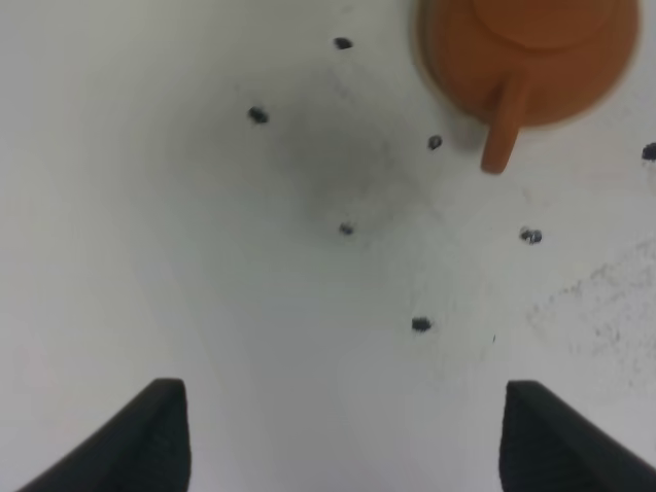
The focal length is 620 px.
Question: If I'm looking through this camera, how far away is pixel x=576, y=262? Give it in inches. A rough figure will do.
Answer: The camera is 11 in from pixel x=576, y=262.

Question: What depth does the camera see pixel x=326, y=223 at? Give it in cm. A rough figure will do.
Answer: That's 29 cm.

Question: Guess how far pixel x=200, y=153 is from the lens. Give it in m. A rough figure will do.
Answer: 0.30 m, roughly.

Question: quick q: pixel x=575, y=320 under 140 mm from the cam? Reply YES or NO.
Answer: NO

